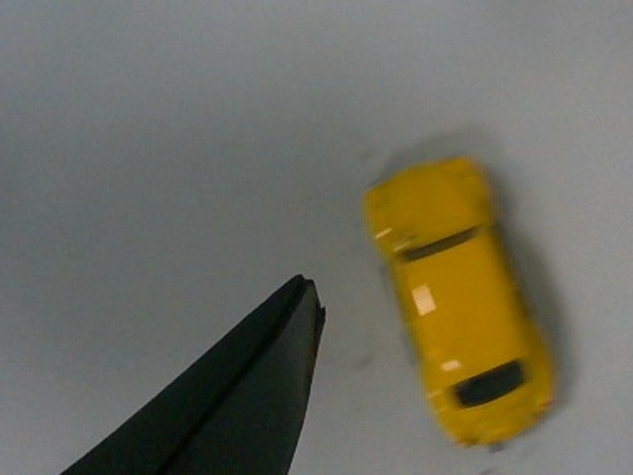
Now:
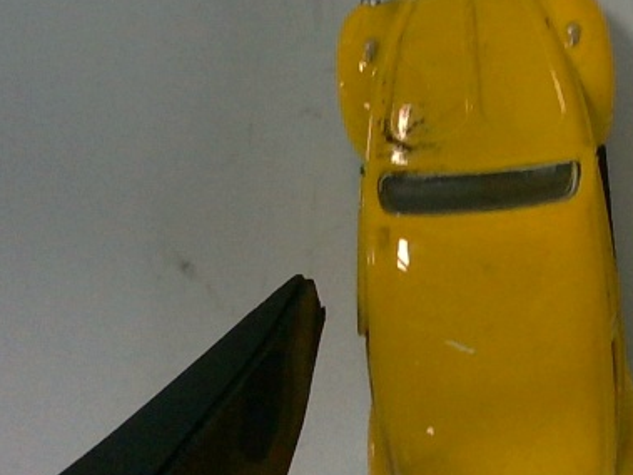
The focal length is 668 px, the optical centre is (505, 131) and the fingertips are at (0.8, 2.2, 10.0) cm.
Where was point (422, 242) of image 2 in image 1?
[421, 271]
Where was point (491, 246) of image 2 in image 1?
[450, 269]
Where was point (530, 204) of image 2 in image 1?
[462, 247]
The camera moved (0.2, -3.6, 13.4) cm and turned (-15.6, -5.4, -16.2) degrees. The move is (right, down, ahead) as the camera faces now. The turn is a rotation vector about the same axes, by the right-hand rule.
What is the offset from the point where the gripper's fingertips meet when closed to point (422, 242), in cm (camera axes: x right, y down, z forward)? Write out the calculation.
Match in image 1: (421, 271)
Lens distortion: small
Without the rotation = (421, 271) rotated by (15.6, 5.4, 16.2) degrees = (475, 69)
Disparity in y = 69 - 242 = -173 px
Pixels from centre = 69 - 131 = -62 px
Depth = (focal length · move down - pixels from centre · move ahead) / disparity = (668 · (-3.6) - (-62) · 13.4) / (-173) = (-2404.8 - (-830.8)) / (-173) = -1574 / (-173) = 9.1 cm
Right of the camera = (x - centre x) · depth / focal length = (422 - 505) · 9.1 / 668 = -1.1 cm
Down from the camera = (y - centre y) · depth / focal length = (242 - 131) · 9.1 / 668 = 1.5 cm
From the fingertips = (right, down, depth) - fingertips = (-1.1, 1.5, 9.1) - (0.8, 2.2, 10.0) = (-1.9, -0.7, -0.9) cm
Between the fingers? maybe
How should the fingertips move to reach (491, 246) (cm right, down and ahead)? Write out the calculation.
Match in image 1: (450, 269)
Lens distortion: small
Without the rotation = (450, 269) rotated by (15.6, 5.4, 16.2) degrees = (503, 76)
Disparity in y = 76 - 246 = -170 px
Pixels from centre = 76 - 131 = -55 px
Depth = (focal length · move down - pixels from centre · move ahead) / disparity = (668 · (-3.6) - (-55) · 13.4) / (-170) = (-2404.8 - (-737)) / (-170) = -1667.8 / (-170) = 9.8 cm
Right of the camera = (x - centre x) · depth / focal length = (491 - 505) · 9.8 / 668 = -0.2 cm
Down from the camera = (y - centre y) · depth / focal length = (246 - 131) · 9.8 / 668 = 1.7 cm
From the fingertips = (right, down, depth) - fingertips = (-0.2, 1.7, 9.8) - (0.8, 2.2, 10.0) = (-1.0, -0.5, -0.2) cm
Between the fingers? yes
